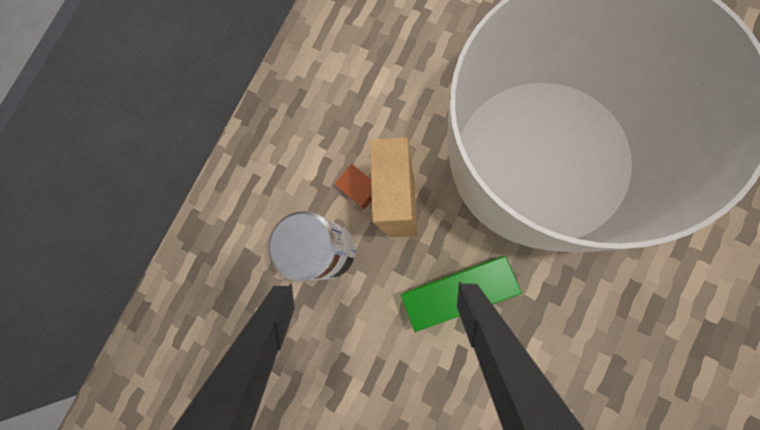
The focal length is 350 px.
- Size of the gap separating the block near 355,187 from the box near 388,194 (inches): 0.4
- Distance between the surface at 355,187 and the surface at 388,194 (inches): 5.6
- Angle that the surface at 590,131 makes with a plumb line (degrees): 90
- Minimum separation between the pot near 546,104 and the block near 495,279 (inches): 0.7
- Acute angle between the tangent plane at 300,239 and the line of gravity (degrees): 90
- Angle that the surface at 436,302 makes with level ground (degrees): 0
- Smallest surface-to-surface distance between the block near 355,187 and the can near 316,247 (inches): 1.4
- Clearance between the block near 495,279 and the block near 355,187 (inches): 4.8
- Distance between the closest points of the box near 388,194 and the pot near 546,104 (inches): 1.6
